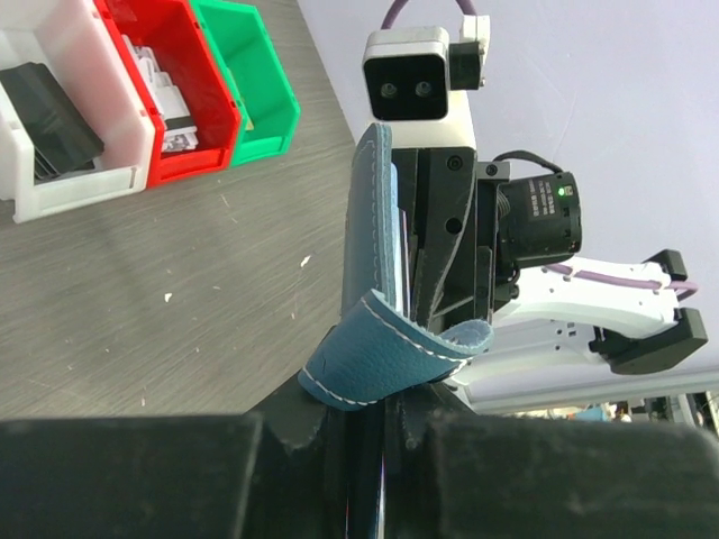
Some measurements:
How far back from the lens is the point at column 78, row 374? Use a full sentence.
The point at column 78, row 374 appears at a camera distance of 16.0 in.

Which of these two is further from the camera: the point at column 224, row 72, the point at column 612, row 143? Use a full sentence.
Of the point at column 224, row 72 and the point at column 612, row 143, the more remote from the camera is the point at column 612, row 143.

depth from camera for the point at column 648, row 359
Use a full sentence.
The point at column 648, row 359 has a depth from the camera of 18.6 in.

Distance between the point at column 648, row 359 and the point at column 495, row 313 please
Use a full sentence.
The direct distance between the point at column 648, row 359 and the point at column 495, row 313 works out to 7.7 in.

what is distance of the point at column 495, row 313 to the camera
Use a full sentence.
The depth of the point at column 495, row 313 is 15.8 in.

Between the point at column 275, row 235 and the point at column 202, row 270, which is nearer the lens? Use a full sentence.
The nearer to the camera, of the point at column 202, row 270 and the point at column 275, row 235, is the point at column 202, row 270.

